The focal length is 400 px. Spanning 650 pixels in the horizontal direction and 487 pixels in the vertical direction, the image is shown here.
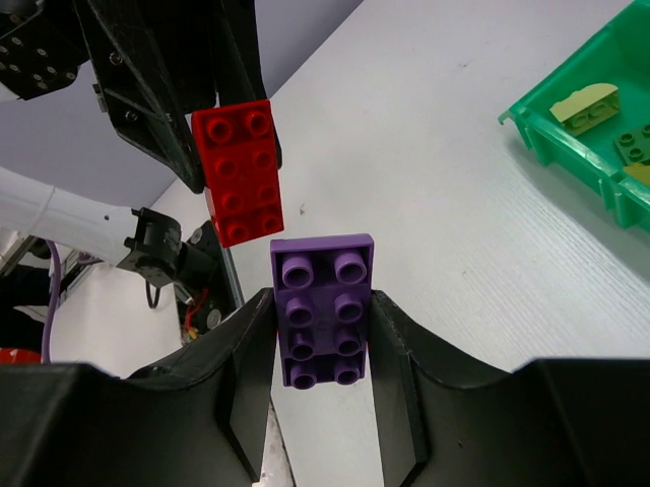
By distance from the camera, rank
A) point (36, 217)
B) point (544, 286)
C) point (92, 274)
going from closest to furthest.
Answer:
point (544, 286) → point (36, 217) → point (92, 274)

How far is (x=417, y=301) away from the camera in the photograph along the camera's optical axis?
40.1cm

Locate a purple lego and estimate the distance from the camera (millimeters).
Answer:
[320,309], 132 millimeters

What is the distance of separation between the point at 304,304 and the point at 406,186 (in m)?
0.365

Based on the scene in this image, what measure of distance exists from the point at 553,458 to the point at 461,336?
0.352 metres

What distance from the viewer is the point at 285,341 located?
138 mm

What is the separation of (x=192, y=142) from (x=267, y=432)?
1.253ft

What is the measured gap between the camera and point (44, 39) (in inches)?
9.75

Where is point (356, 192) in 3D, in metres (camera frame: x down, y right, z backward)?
(-0.063, 0.045, -0.510)

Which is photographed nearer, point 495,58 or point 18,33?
point 18,33

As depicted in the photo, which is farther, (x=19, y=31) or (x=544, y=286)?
(x=544, y=286)

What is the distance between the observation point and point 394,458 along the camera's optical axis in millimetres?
87

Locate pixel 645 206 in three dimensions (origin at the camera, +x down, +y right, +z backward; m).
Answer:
(-0.022, 0.201, -0.245)

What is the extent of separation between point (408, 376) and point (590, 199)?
1.135 ft

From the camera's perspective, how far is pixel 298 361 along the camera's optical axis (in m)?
0.146

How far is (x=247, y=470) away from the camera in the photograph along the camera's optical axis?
0.090m

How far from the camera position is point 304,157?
60.3cm

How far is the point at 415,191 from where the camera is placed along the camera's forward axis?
45.4 cm
